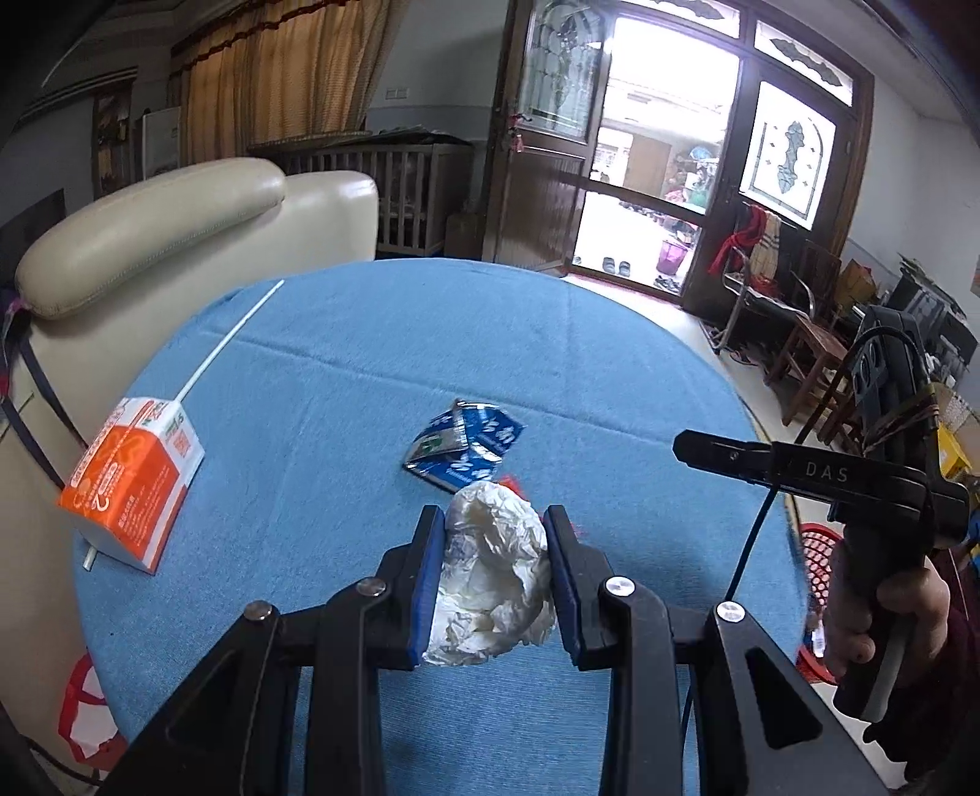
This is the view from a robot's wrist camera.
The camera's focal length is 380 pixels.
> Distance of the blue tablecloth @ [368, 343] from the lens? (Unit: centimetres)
45.3
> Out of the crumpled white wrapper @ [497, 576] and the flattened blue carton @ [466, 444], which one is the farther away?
flattened blue carton
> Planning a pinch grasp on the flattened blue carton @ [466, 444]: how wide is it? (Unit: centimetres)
7.0
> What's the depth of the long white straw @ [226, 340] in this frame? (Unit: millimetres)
429
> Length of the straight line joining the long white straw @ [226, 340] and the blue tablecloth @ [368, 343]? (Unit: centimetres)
21.9
